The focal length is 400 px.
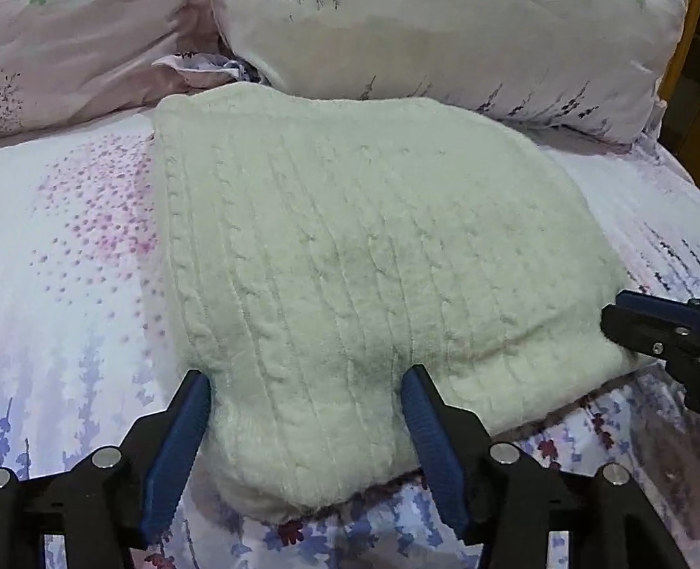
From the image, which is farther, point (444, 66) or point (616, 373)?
point (444, 66)

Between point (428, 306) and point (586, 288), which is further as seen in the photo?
point (586, 288)

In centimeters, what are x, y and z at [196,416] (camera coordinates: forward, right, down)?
(9.2, -3.8, 3.4)

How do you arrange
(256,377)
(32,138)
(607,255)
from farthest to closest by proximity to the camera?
(32,138) → (607,255) → (256,377)

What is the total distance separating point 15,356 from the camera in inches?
4.85

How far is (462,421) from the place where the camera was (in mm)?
89

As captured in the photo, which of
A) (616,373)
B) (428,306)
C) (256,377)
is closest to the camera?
(256,377)

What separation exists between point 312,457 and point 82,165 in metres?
0.238

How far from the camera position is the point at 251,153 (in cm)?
15.0

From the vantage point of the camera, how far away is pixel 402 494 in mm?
123

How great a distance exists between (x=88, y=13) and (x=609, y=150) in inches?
22.42

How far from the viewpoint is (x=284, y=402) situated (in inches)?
3.80

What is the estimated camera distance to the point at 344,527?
11.2 centimetres

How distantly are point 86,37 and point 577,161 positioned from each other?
1.500ft

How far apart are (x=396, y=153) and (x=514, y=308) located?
0.087 meters

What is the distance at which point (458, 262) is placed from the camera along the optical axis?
5.24 inches

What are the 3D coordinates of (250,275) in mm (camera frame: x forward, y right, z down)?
(110, -28, -2)

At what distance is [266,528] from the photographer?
0.353ft

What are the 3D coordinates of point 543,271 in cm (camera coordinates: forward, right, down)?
(14.5, 7.6, -0.5)

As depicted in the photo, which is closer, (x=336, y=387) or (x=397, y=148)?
(x=336, y=387)

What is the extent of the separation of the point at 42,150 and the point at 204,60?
149mm

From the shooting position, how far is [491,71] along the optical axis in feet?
0.947

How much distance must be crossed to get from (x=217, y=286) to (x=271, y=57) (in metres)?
0.228
